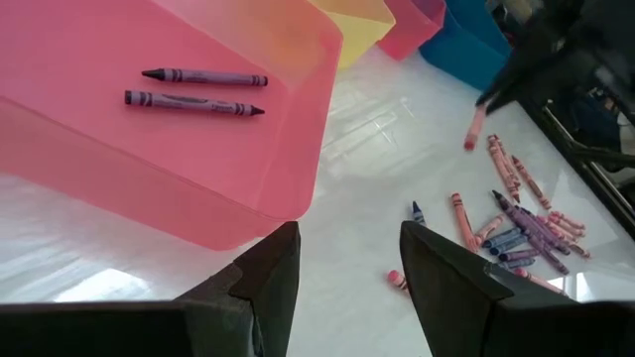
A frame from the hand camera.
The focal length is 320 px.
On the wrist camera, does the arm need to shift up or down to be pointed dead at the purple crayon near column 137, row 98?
up

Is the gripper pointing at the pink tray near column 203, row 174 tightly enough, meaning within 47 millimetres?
no

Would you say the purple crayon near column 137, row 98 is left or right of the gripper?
left

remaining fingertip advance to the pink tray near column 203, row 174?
95 millimetres

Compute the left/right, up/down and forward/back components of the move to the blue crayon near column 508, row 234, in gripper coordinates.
213 millimetres right, 134 millimetres down and 240 millimetres forward

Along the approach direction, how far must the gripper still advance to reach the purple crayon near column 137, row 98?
103 millimetres

